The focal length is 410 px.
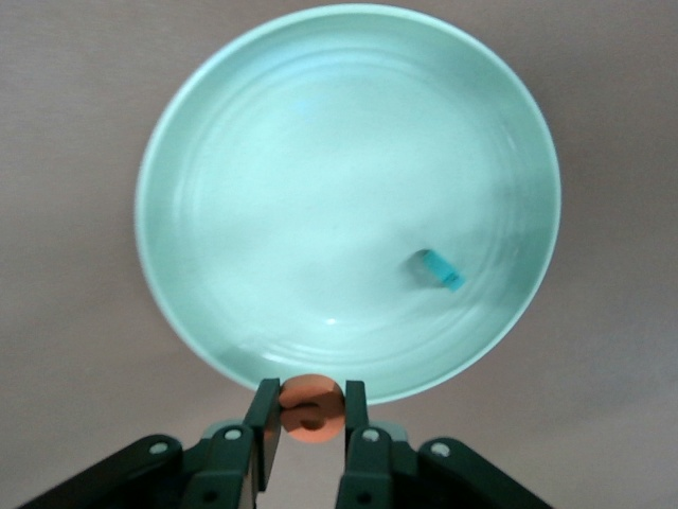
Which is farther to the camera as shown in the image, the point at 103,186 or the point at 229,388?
the point at 229,388

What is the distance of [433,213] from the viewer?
0.215m

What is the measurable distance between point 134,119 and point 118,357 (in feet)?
0.453

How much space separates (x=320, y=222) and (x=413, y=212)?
4.9 centimetres

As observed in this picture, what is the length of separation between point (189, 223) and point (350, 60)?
106 mm

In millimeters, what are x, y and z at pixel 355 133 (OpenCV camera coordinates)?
(7, -58, 194)

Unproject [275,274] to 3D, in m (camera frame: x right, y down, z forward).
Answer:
(-0.035, 0.010, 0.221)

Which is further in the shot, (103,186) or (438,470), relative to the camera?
(103,186)

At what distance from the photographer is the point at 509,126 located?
188 mm

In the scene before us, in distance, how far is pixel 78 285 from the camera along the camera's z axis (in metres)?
0.219

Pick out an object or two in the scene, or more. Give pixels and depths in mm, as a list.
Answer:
- teal letter (440, 270): 215 mm
- orange letter (309, 408): 144 mm

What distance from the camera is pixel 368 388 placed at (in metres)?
0.242

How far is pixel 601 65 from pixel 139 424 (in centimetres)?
33.1

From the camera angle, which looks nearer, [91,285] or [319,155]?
[319,155]

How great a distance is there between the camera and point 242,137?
18.9 centimetres

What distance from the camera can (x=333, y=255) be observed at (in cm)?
22.0

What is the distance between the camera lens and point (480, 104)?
186 millimetres

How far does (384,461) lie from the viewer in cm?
10.6
